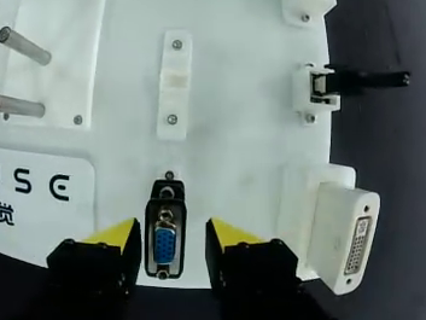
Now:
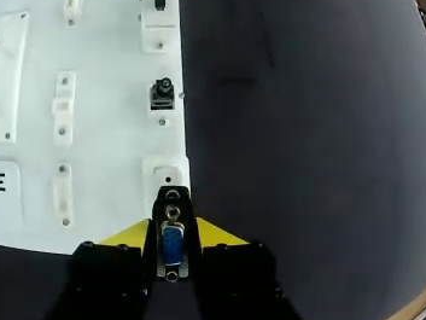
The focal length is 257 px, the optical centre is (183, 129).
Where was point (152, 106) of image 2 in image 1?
[311, 97]
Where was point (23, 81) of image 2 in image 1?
[105, 40]
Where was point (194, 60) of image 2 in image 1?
[335, 46]
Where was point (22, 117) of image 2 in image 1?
[102, 93]
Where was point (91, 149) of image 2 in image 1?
[214, 148]
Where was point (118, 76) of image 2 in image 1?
[255, 50]
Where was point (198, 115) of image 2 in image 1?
[339, 114]
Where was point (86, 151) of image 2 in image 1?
[206, 151]
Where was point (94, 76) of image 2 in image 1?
[221, 45]
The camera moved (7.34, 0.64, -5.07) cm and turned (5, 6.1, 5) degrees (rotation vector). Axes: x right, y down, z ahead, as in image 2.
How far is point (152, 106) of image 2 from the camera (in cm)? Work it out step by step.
In image 1: (311, 97)
Lens distortion: too large to triangulate
Estimated depth ≈ 17.6 cm
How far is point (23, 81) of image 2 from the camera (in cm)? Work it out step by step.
In image 1: (105, 40)
Lens distortion: too large to triangulate
Estimated depth ≈ 18.3 cm
